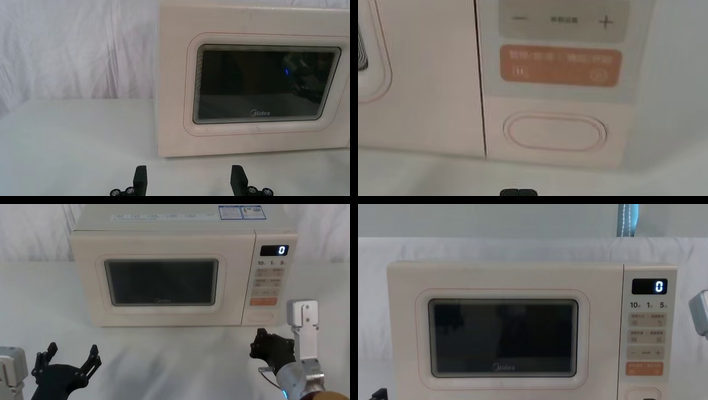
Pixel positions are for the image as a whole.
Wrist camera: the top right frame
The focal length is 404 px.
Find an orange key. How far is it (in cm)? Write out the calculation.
Pixel: (561, 65)
Opposite edges: (500, 62), (620, 69)
Span in pixels = sqrt((620 - 500)**2 + (69 - 62)**2) = 120 px
True span ~ 5.8 cm
Distance = focal length * true span / span in pixels = 404 * 5.8 / 120 = 19.5 cm
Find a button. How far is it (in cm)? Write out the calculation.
Pixel: (553, 133)
Opposite edges: (504, 128), (605, 136)
Span in pixels = sqrt((605 - 504)**2 + (136 - 128)**2) = 101 px
True span ~ 5.6 cm
Distance = focal length * true span / span in pixels = 404 * 5.6 / 101 = 22.4 cm
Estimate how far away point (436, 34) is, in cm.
19.8
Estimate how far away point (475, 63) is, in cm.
20.4
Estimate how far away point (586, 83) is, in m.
0.202
